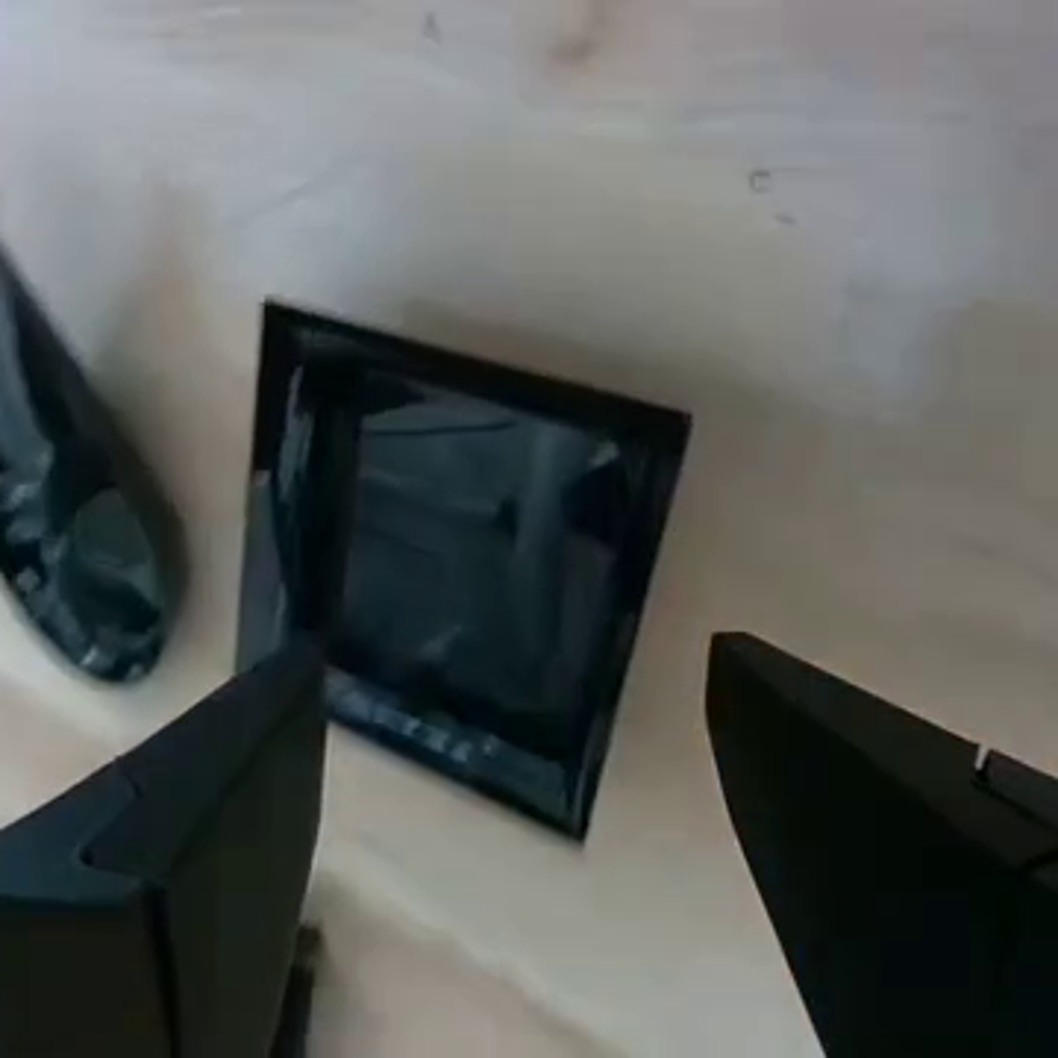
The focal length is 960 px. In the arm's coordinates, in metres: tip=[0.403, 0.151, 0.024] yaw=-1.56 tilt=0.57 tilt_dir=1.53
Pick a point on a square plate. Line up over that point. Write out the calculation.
Square plate: pixel (462, 565)
Going straight down, the gripper lands at: (618, 610)
Gap right in the image: about -0.022 m
Gap up in the image: about 0.002 m
Image right, in the arm's axes = (cos(yaw), sin(yaw)) = (cos(-1.56), sin(-1.56)) = (0.011, -1.000)
Image up, in the arm's axes = (-sin(yaw), cos(yaw)) = (1.000, 0.011)
Move = gap right * image right + gap up * image up = -0.022 * (0.011, -1.000) + 0.002 * (1.000, 0.011) = (0.002, 0.022) m
Target = tip + move = (0.403, 0.151) + (0.002, 0.022) = (0.405, 0.173) m
Distance to move = sqrt(0.002^2 + 0.022^2) = 0.022 m
Lined up before the move (within 0.02 m)? 0.022 >= 0.02, so no
